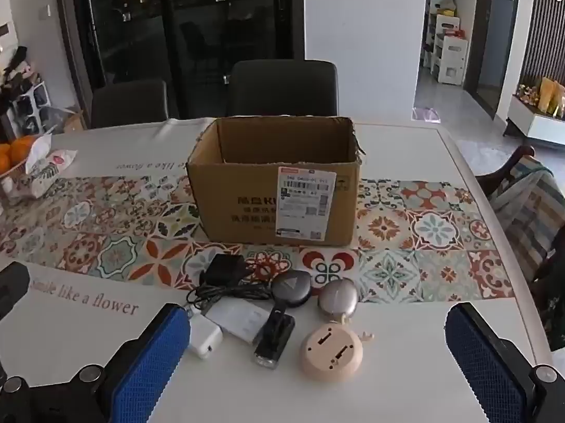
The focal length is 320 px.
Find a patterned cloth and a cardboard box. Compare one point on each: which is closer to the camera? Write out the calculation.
Patterned cloth: pixel (422, 244), depth ≈ 50.0 cm
Cardboard box: pixel (232, 202), depth ≈ 44.0 cm
Compare the depths: 44.0 < 50.0
Closer to the camera: cardboard box
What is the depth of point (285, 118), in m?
0.51
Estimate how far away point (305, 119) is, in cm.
50.5
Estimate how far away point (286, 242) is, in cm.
49.1
